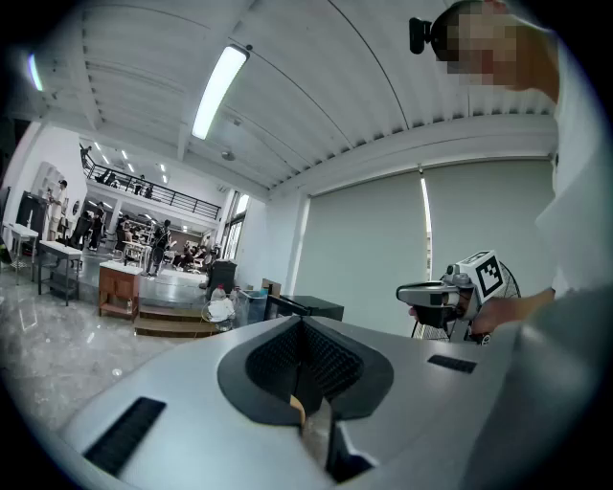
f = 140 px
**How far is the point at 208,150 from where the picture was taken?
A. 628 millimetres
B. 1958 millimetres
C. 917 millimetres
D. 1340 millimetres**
B

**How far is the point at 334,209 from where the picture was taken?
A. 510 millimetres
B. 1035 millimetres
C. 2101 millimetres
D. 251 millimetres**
C

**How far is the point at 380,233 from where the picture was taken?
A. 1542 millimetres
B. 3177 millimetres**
A

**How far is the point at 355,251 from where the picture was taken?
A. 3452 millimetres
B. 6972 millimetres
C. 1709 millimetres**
C

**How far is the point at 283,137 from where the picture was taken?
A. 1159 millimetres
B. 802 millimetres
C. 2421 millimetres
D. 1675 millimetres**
D

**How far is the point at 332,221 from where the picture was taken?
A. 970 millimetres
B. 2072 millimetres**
B

